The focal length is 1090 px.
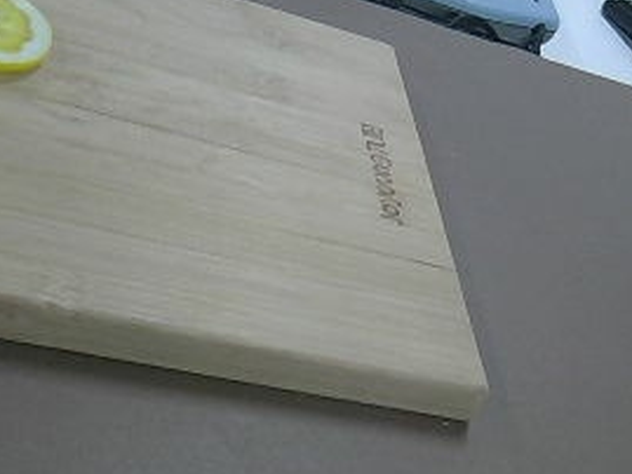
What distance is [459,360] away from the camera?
372 millimetres

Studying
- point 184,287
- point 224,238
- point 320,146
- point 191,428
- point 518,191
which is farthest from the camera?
point 518,191

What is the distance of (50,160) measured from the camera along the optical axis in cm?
37.8

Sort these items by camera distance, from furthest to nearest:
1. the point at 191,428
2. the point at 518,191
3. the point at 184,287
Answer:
the point at 518,191
the point at 184,287
the point at 191,428

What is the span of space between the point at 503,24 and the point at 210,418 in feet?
2.096

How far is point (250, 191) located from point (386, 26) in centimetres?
23.0

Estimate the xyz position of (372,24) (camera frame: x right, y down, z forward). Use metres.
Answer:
(0.031, -0.113, 0.602)

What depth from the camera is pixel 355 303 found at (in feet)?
1.234

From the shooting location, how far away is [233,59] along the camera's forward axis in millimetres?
479

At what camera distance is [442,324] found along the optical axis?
15.11 inches

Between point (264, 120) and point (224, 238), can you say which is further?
point (264, 120)

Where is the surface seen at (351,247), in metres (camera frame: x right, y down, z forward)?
(0.013, 0.004, 0.401)

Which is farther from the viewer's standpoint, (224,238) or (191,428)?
(224,238)

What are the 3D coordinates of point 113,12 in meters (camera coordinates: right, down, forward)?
(-0.083, -0.092, 0.472)

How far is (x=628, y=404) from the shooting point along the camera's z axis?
0.416 m

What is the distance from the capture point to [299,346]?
0.348 m

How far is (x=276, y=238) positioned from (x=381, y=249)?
4.3cm

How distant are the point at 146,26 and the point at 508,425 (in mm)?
227

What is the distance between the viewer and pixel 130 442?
1.034 feet

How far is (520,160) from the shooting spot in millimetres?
542

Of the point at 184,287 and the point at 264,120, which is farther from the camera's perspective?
the point at 264,120

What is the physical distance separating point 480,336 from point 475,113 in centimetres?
18.1

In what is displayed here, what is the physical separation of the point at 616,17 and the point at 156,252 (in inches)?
31.81
